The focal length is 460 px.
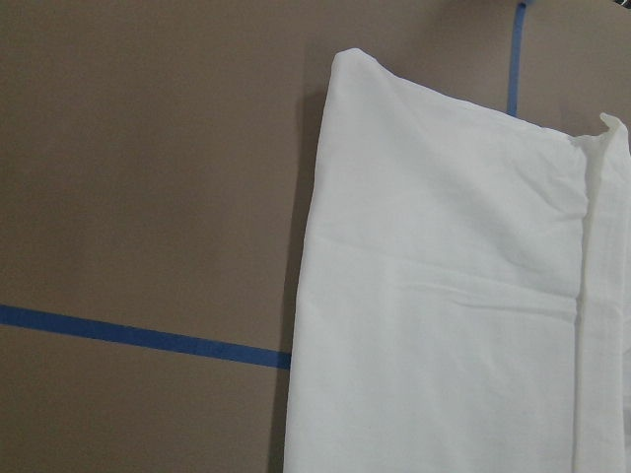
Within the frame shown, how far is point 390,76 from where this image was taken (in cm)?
34.7

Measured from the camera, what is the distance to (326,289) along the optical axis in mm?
302

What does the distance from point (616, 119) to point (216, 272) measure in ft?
1.231

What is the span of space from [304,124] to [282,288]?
117mm

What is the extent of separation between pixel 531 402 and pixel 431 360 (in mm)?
91

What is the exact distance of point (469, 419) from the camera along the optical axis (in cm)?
32.1

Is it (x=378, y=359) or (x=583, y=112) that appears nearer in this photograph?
(x=378, y=359)

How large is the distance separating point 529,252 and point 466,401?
5.08 inches

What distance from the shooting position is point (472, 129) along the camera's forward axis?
0.367 meters

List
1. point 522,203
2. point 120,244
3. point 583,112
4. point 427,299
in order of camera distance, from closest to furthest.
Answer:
point 120,244, point 427,299, point 522,203, point 583,112

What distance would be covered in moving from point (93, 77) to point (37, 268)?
0.396 ft

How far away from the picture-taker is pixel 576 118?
414 millimetres

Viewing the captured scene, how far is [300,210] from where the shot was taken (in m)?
0.310

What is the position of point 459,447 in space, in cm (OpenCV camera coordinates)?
(9.9, 14.3, 31.5)

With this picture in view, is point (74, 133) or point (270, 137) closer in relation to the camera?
point (74, 133)

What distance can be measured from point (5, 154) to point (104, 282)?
91 mm

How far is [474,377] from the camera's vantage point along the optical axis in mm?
329

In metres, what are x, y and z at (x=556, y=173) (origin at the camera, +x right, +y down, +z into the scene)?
(0.204, -0.055, 0.388)

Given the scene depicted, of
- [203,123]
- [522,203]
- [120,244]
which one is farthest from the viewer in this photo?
[522,203]

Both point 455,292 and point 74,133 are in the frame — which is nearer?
point 74,133

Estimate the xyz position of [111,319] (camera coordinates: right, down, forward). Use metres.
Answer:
(-0.116, 0.046, 0.260)

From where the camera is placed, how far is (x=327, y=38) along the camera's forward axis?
1.128 ft

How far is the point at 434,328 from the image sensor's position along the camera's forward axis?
325 mm
